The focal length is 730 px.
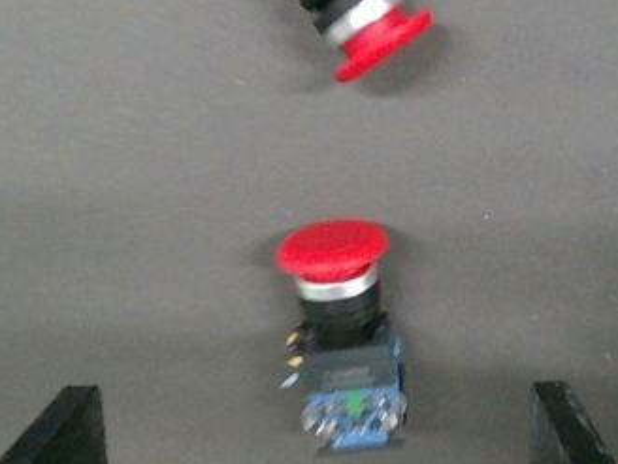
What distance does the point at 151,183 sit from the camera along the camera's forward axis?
0.278m

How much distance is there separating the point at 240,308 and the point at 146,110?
0.083 meters

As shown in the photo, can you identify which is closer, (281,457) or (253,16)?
(253,16)

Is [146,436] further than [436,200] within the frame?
Yes

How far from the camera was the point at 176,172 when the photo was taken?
276mm

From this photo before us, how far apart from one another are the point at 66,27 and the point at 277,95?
8.0cm

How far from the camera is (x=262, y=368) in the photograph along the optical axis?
11.67 inches

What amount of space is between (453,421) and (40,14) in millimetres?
219

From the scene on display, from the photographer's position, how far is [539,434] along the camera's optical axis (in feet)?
0.469

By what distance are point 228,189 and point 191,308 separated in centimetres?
5.0

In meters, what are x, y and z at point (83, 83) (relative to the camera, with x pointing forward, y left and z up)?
(0.269, 0.082, 0.055)

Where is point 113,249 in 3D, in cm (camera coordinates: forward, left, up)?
(28.8, 7.4, -0.6)

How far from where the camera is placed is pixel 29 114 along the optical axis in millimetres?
275

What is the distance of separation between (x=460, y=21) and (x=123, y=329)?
0.573ft

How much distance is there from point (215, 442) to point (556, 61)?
20.0 cm

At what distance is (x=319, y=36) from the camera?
10.04 inches

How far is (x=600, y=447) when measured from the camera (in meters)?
0.122

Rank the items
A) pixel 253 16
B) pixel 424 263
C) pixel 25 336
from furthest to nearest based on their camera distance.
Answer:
pixel 25 336
pixel 424 263
pixel 253 16

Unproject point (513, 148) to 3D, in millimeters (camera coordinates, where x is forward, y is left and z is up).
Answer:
(259, -74, 31)

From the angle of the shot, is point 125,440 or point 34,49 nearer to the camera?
point 34,49

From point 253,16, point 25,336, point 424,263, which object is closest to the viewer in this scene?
point 253,16

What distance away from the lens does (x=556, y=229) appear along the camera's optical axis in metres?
0.266

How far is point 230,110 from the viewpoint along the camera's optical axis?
0.266 meters
